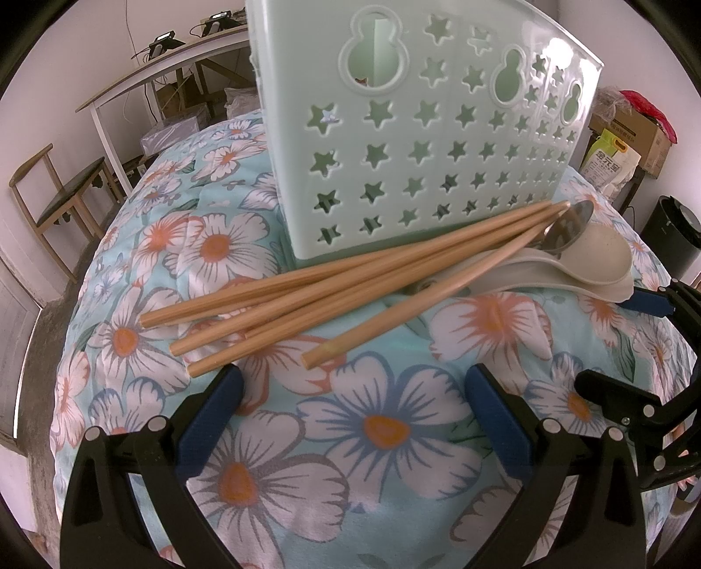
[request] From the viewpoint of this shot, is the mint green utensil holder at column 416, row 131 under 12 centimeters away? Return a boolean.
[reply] true
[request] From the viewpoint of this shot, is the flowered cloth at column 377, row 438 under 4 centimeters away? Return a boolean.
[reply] false
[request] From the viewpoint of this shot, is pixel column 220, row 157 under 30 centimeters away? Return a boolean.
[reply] true
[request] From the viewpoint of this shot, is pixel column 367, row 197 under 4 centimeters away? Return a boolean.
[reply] false
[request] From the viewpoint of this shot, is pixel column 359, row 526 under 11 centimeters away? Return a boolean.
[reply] true
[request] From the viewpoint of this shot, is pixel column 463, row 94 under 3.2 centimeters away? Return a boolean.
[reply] false
